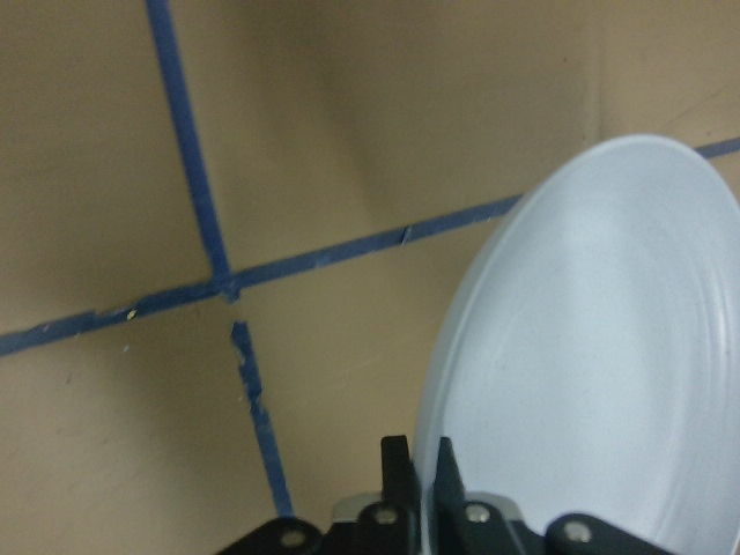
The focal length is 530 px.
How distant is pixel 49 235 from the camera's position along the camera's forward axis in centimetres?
23.8

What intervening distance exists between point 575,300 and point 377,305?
129mm

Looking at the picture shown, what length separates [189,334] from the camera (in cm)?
26.9

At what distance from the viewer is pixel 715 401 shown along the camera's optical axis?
22.7 cm

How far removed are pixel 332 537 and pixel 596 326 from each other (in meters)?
0.133

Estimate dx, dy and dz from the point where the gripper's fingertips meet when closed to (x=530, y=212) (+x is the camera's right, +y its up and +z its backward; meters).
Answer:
(0.040, 0.080, -0.020)

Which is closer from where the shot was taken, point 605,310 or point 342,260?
point 605,310

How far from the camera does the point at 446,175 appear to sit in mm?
298

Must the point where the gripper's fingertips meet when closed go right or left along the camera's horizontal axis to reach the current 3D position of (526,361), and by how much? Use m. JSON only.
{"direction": "right", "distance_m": 0.041}

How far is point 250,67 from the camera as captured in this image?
25.1 cm

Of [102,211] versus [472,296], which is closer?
[472,296]

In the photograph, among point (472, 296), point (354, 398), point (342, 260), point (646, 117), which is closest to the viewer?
point (472, 296)

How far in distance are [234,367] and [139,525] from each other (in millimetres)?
97

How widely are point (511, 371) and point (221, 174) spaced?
0.537 feet

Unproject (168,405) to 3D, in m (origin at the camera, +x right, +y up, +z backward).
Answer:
(-0.105, -0.066, -0.272)

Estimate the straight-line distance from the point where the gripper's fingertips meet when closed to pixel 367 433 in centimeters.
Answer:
16.2

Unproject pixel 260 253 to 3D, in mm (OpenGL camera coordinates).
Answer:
(-58, 12, -272)

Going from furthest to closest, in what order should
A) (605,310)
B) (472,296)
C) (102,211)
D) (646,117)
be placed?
(646,117) → (102,211) → (605,310) → (472,296)

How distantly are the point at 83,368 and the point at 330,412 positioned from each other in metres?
0.129

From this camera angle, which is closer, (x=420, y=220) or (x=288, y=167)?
(x=288, y=167)

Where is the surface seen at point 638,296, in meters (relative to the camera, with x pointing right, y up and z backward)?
(0.103, -0.008, -0.209)

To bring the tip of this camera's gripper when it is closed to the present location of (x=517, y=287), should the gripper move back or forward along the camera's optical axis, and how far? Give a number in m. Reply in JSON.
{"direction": "forward", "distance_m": 0.022}

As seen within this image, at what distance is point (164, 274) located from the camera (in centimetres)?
25.9

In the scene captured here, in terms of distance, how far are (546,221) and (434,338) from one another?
148mm

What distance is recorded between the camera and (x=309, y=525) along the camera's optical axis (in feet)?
0.366

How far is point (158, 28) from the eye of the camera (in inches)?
9.21

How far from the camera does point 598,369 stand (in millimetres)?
203
